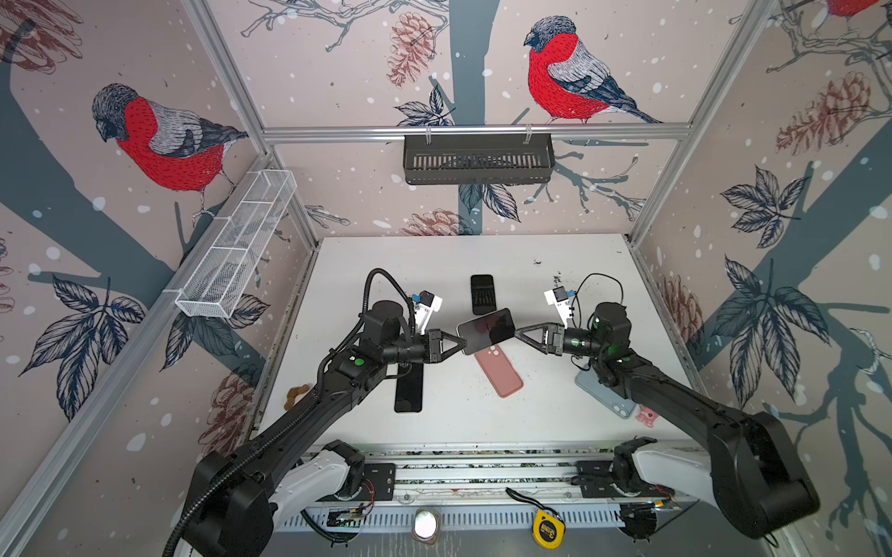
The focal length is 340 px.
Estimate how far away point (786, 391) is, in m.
0.684
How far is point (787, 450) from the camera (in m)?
0.427
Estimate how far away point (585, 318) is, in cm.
101.4
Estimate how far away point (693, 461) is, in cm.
52.7
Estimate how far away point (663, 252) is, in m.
1.113
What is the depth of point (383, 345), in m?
0.605
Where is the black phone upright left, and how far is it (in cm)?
(412, 404), 85.7 cm
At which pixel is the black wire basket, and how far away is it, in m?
(429, 158), 0.958 m
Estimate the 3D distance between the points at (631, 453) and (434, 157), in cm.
84.0
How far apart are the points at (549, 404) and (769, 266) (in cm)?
56.8
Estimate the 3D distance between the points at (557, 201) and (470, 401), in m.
0.719
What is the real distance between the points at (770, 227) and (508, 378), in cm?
67.1
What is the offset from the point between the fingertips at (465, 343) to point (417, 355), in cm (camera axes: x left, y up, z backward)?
9.6, -0.8, 7.2
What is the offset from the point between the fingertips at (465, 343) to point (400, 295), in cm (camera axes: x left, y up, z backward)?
13.8, 10.6, 2.3
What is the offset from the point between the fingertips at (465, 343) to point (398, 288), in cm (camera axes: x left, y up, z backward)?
14.0, 12.1, 2.5
